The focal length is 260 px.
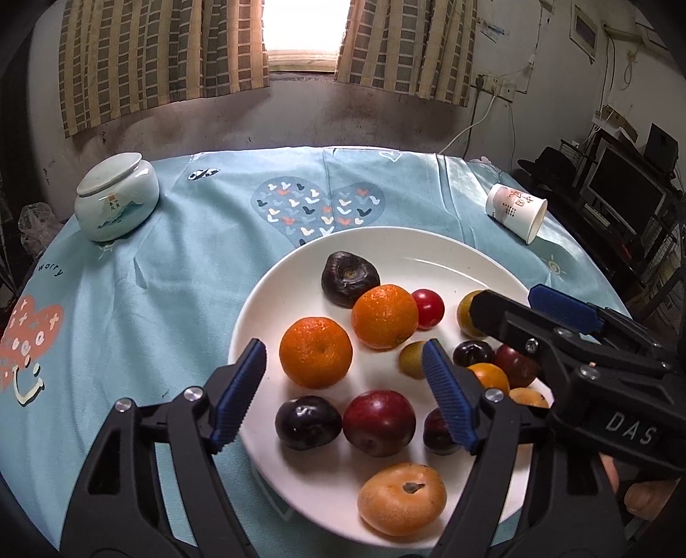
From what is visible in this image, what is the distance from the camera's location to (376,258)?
0.786ft

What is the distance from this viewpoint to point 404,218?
1.028 feet

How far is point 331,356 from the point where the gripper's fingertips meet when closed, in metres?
0.02

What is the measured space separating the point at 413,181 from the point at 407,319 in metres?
0.30

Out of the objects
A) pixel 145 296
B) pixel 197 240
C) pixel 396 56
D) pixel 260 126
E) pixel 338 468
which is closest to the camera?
pixel 338 468

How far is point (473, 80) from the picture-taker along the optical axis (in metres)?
0.72

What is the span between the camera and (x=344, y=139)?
2.877ft

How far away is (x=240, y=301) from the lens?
20.7 centimetres

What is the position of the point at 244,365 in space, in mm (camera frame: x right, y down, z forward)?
(-39, 37, 95)

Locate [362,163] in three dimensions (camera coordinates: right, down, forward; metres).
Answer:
(0.033, -0.176, 0.405)

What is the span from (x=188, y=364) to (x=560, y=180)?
125.2cm

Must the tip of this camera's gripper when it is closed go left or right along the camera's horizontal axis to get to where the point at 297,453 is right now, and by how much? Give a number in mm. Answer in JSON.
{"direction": "left", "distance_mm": 25}

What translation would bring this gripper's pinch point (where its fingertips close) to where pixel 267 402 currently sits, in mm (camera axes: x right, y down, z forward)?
(-45, 43, 9)

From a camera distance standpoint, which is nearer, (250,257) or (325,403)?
(325,403)

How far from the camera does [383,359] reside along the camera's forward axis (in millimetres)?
181

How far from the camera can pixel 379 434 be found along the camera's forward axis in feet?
0.37

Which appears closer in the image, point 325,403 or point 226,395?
point 226,395

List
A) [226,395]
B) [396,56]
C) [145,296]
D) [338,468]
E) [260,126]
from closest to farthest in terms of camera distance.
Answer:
[226,395], [338,468], [145,296], [396,56], [260,126]

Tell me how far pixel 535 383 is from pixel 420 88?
784mm

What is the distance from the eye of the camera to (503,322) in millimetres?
90

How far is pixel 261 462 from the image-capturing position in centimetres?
10.0

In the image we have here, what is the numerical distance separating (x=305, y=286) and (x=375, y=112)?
2.794ft

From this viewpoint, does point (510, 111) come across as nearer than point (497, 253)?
No

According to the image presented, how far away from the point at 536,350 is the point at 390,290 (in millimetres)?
106

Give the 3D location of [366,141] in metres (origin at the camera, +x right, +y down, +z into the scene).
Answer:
(0.089, -0.484, 0.896)

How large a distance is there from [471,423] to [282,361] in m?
0.11

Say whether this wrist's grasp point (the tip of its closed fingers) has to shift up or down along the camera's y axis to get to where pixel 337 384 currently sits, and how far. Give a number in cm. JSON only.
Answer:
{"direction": "down", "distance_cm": 4.0}
